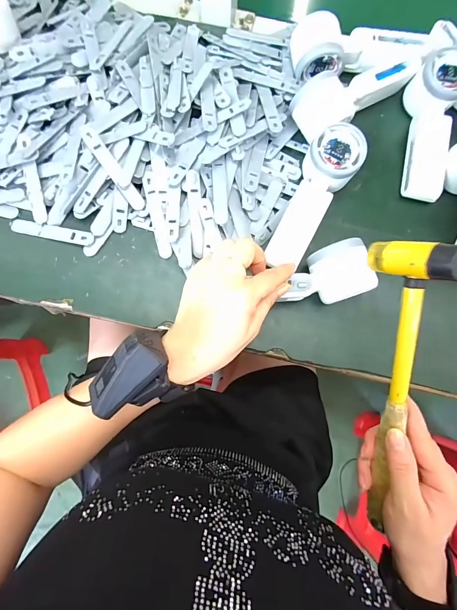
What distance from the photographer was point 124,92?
35.5 centimetres

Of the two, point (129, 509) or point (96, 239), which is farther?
point (96, 239)

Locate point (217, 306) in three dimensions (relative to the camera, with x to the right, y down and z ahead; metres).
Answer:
(-0.009, 0.001, 0.260)

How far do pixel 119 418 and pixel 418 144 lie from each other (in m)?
0.451

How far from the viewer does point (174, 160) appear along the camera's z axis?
351 mm

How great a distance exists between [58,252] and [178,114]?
0.671 ft

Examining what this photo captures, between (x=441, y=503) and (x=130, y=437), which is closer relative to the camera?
(x=441, y=503)

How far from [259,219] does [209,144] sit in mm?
97

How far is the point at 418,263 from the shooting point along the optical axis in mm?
213

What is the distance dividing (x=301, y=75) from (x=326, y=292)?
0.894ft

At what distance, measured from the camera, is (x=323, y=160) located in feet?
1.095

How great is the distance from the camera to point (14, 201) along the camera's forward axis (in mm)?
355

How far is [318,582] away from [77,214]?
379 millimetres

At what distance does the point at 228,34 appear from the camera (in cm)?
40.0

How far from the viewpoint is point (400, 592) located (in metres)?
0.263

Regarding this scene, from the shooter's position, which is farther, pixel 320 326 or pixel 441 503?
pixel 320 326

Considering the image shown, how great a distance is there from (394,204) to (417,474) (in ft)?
0.969

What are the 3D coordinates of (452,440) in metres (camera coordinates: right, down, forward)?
(0.611, 0.369, 0.862)

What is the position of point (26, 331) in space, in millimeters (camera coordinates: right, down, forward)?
(-702, 91, 1097)

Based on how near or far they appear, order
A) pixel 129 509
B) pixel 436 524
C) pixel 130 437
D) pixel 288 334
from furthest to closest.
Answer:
pixel 130 437 → pixel 288 334 → pixel 436 524 → pixel 129 509

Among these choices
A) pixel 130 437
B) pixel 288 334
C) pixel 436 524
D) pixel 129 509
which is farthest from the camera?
pixel 130 437

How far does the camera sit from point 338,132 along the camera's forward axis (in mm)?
337

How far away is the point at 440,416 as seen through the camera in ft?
2.892
